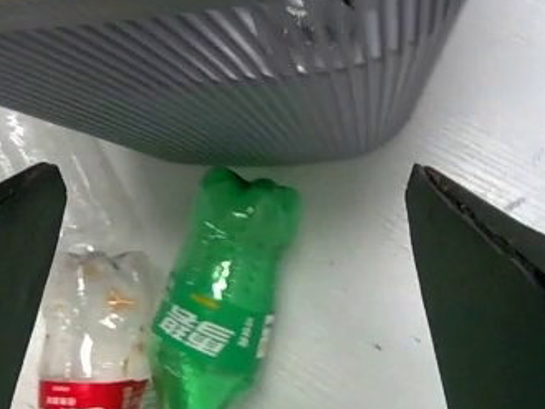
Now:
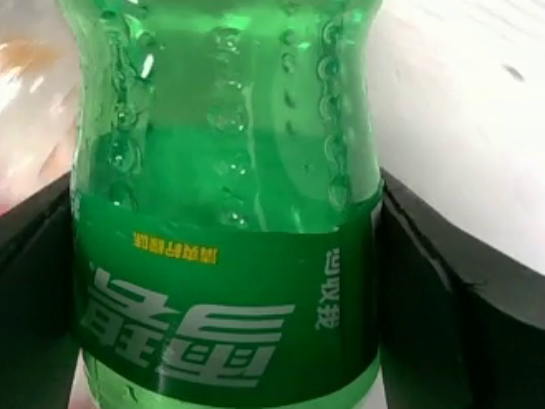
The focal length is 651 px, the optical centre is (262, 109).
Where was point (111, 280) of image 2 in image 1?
moved
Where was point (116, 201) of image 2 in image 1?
moved
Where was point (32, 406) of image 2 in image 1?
on the gripper
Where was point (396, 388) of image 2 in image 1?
on the gripper
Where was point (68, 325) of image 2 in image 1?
on the gripper
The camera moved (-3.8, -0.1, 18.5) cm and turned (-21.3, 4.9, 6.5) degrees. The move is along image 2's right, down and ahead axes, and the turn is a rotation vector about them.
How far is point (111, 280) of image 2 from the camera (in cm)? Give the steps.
Match in image 1: it moved, so can't triangulate
Depth ≈ 10.5 cm
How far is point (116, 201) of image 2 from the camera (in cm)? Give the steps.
Match in image 1: it moved, so can't triangulate
Depth ≈ 10.4 cm
